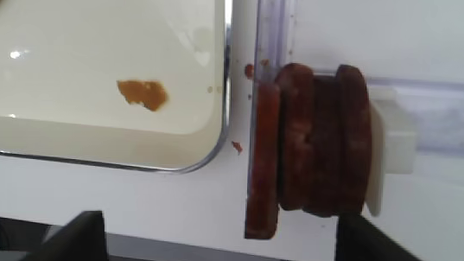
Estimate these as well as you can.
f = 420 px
<question>If the jaws kept going straight ahead, would they pass within 40 millimetres of the tray @ (97, 11)?</question>
<answer>nope</answer>
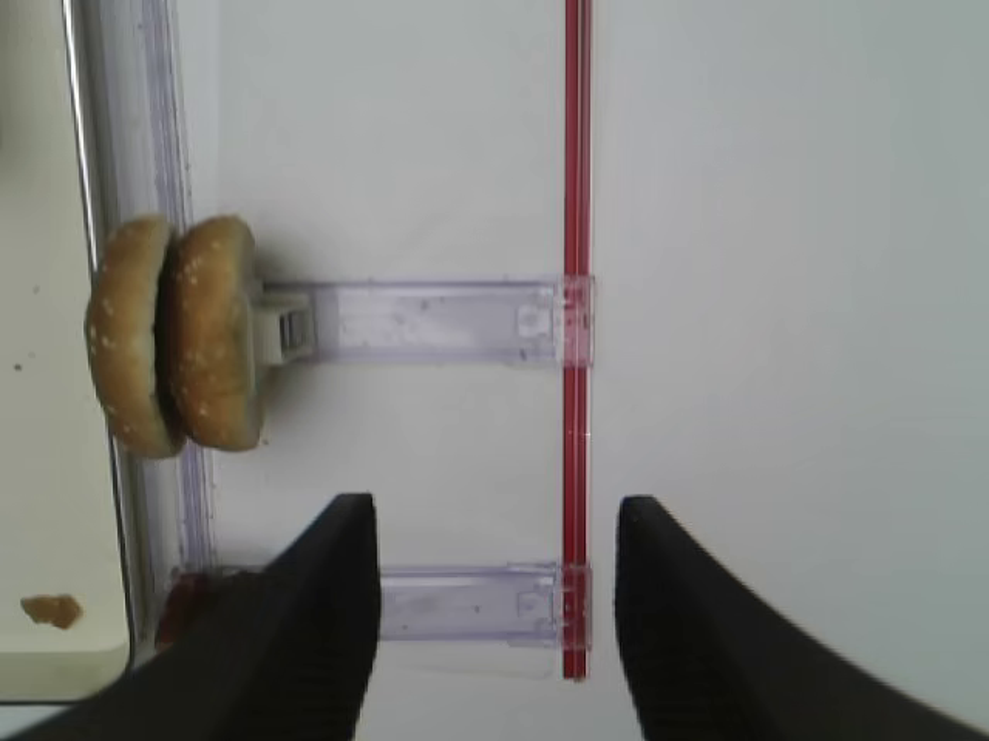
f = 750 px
<question>If the jaws kept going straight ahead, would they pass within 30 millimetres of the red strip @ (572, 394)?</question>
<answer>nope</answer>
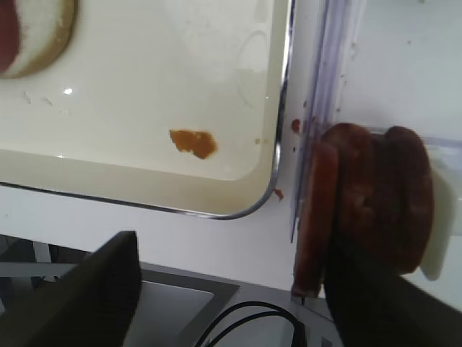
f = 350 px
<question>If the jaws kept going straight ahead, would they pass within 40 millimetres of the tray @ (146, 69)?</question>
<answer>nope</answer>
